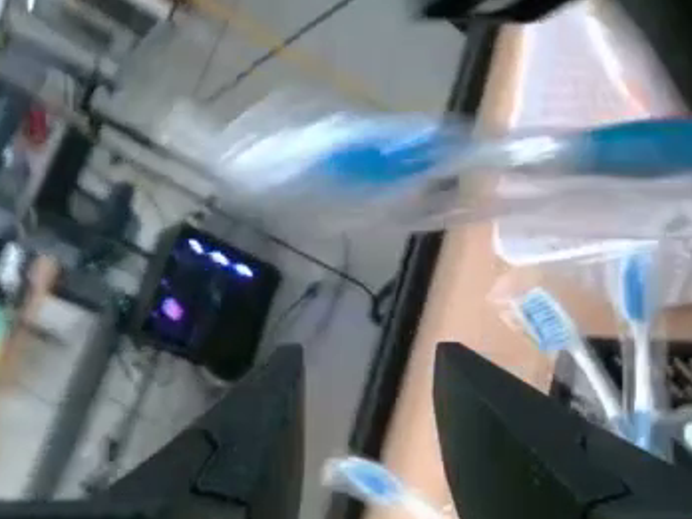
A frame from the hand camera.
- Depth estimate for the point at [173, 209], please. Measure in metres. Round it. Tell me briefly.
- The camera sees the point at [173, 209] at a depth of 3.27m.
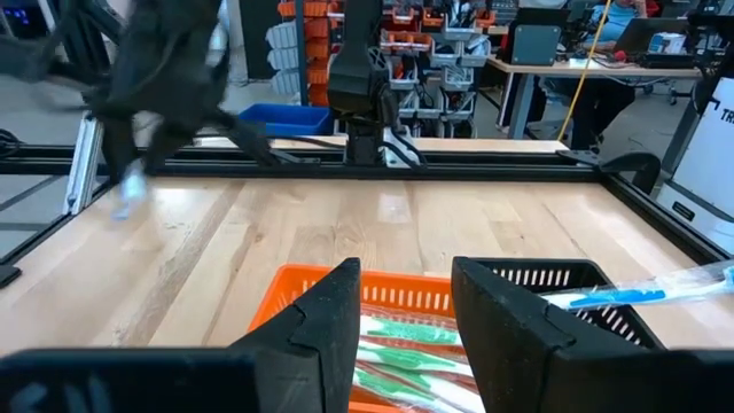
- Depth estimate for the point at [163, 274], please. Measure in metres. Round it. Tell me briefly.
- The camera sees the point at [163, 274] at a depth of 0.36m.
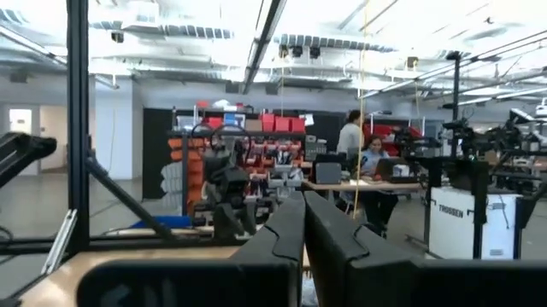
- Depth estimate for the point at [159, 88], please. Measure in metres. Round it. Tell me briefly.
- The camera sees the point at [159, 88] at a depth of 4.93m.
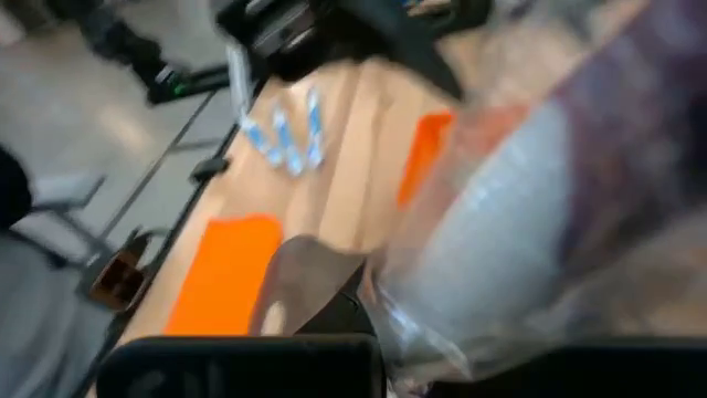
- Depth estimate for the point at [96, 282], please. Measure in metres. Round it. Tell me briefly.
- The camera sees the point at [96, 282] at a depth of 0.32m.
